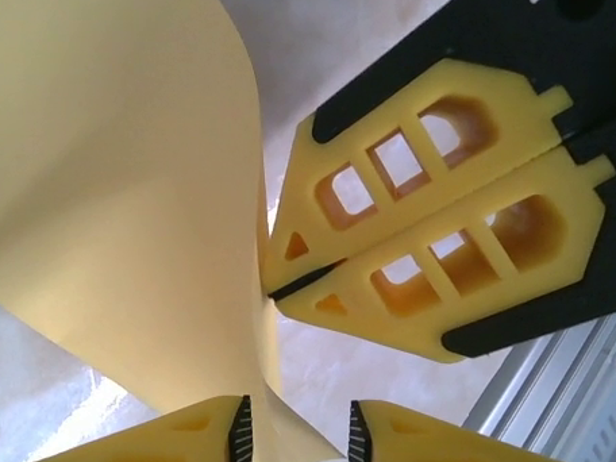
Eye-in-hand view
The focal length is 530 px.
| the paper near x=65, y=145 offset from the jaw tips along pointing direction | 6.4 centimetres |
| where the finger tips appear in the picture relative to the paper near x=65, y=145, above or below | below |
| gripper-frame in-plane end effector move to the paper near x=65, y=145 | 6.2 centimetres to the left and 3.1 centimetres up |
